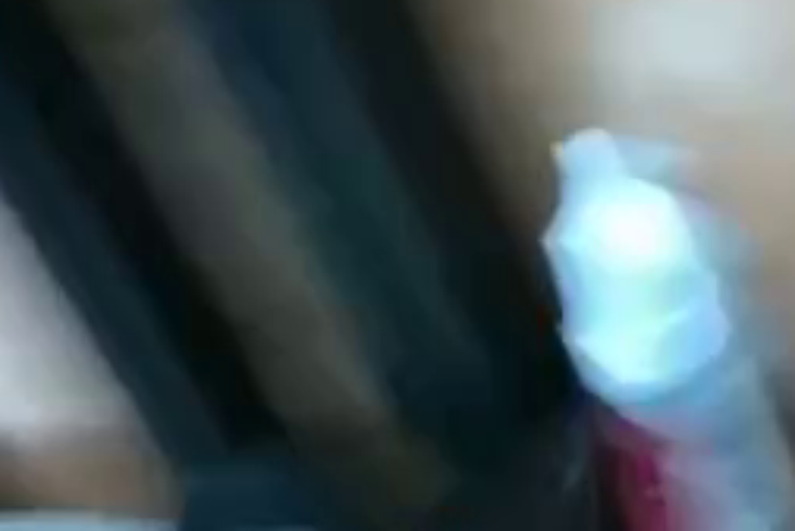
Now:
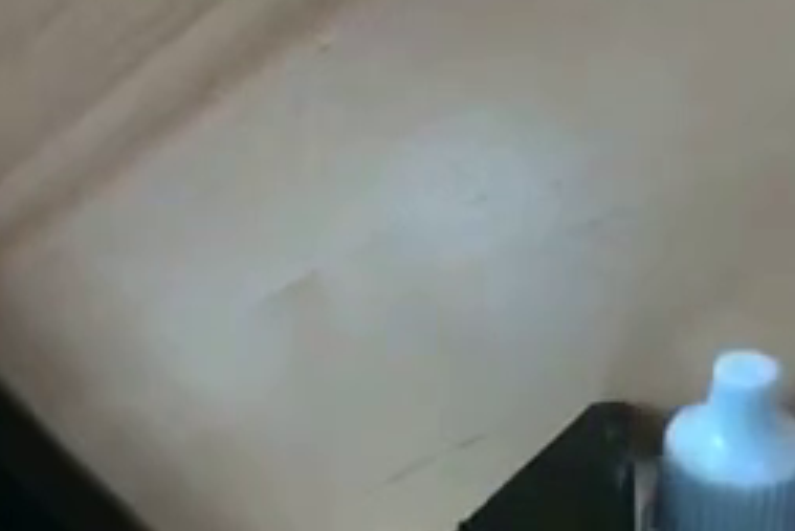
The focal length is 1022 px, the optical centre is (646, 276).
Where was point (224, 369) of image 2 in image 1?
[751, 14]
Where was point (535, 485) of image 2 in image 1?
on the gripper
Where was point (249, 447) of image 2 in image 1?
[732, 124]
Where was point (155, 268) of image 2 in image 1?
out of view
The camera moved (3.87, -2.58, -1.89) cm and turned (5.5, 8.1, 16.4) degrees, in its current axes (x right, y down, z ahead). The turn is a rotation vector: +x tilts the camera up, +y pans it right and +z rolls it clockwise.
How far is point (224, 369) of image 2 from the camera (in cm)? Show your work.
Match in image 1: (751, 14)
Lens distortion: small
Without the rotation = (751, 14) rotated by (-5.5, -8.1, -16.4) degrees = (544, 117)
Parallax in x = 544 - 224 = 320 px
Pixels from centre = 544 - 646 = -102 px
Depth = (focal length * move right - pixels from centre * move ahead) / parallax = (1022 * 3.87 - (-102) * (-1.89)) / 320 = (3955.14 - 192.78) / 320 = 3762.36 / 320 = 11.8 cm
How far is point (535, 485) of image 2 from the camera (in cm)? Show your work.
Match in image 1: it moves with the camera, so can't triangulate
Estimated depth ≈ 8.3 cm
